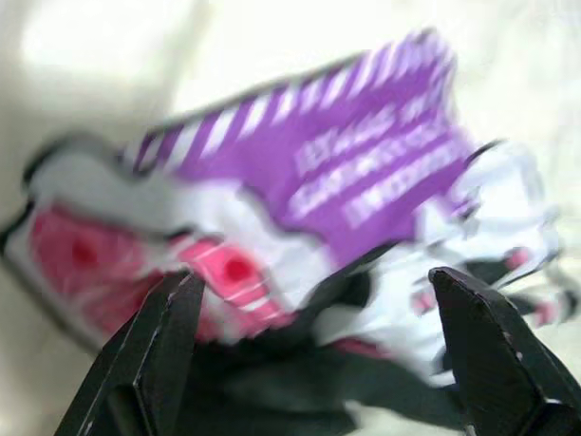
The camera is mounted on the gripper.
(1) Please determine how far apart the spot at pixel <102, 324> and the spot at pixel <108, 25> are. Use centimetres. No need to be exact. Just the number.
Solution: 9
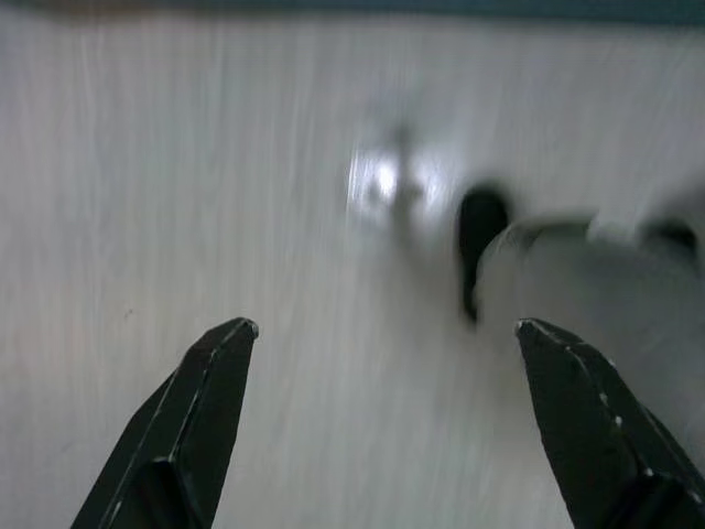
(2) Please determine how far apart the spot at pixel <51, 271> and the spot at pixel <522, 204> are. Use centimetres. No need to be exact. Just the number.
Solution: 72
